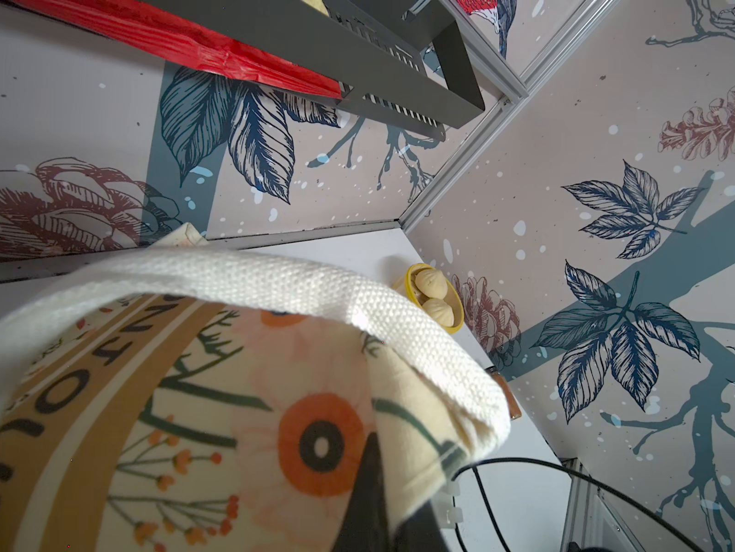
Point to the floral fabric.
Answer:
(186, 405)

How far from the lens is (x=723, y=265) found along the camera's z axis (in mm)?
520

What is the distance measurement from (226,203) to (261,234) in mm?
108

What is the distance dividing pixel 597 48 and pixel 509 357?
0.679m

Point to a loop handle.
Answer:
[280,286]

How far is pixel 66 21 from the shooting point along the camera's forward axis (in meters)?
0.127

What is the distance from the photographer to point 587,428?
72.5cm

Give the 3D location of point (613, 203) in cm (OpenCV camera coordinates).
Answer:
(51.2, -14.0, 60.8)

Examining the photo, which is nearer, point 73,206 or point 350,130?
point 73,206

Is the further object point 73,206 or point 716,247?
point 716,247

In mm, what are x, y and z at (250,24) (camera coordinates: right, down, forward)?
(-59, -119, 158)

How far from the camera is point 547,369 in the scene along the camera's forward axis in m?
0.760

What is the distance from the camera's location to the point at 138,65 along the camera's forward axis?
300 millimetres

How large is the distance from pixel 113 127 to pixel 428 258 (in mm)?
754

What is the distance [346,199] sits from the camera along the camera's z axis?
0.694 meters

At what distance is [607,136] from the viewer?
597mm

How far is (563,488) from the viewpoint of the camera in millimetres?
664

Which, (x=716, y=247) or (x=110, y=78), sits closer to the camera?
(x=110, y=78)

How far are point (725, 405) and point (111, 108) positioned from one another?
41.17 inches
